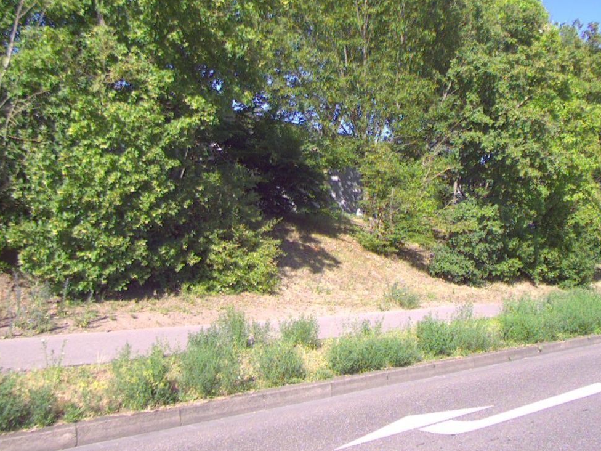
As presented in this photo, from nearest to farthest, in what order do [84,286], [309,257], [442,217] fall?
[84,286], [309,257], [442,217]

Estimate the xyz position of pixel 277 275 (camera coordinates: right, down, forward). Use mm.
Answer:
(-562, 1143, 14291)

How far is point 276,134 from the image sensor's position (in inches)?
697

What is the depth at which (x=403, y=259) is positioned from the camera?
18582 mm

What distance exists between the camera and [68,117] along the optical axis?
1056 centimetres

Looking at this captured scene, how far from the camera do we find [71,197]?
963 cm

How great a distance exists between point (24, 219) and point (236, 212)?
4.59 meters

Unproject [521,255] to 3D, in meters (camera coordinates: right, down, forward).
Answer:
(7.34, 0.99, 20.75)

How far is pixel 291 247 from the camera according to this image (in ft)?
54.1

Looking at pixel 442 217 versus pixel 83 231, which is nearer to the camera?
pixel 83 231

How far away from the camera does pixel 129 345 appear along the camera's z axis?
7606mm

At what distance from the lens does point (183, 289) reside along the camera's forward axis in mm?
11821

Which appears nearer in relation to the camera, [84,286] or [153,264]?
[84,286]

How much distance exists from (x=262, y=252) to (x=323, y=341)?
14.2ft

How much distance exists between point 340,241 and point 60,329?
10.5 m

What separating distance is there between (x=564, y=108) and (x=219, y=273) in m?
11.8

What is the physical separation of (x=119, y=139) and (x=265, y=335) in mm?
4578

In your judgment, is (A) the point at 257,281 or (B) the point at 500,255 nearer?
(A) the point at 257,281

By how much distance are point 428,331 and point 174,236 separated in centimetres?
592

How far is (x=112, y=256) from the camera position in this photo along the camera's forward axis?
33.4 ft

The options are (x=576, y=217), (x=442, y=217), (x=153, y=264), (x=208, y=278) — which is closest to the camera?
(x=153, y=264)

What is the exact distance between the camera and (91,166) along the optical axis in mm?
9911

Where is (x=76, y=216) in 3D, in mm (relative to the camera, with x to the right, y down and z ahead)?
(-3787, -149, 10152)
